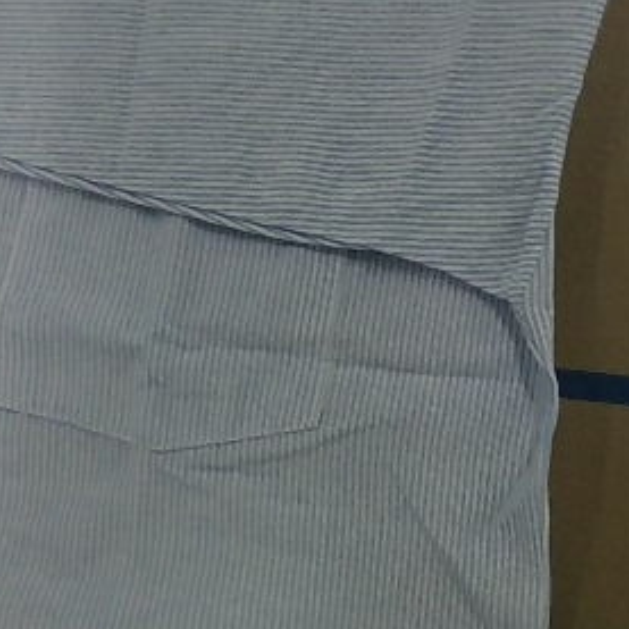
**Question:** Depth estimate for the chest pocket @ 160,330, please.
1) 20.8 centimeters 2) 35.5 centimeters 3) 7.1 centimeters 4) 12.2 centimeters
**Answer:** 2

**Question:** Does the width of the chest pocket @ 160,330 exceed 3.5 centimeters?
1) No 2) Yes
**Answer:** 2

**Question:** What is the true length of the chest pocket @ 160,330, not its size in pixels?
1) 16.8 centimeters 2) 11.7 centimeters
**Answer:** 2

